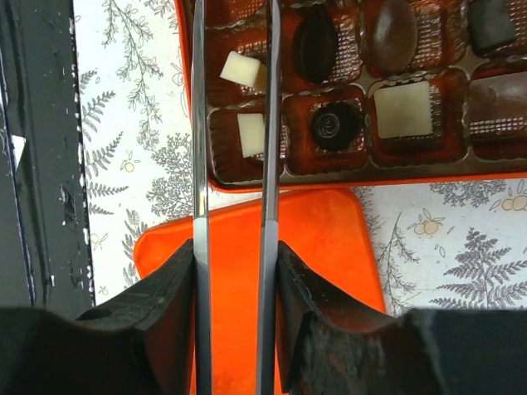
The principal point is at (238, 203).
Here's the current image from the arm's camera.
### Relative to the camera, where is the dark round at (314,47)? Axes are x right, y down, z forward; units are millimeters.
(41, -84, 193)

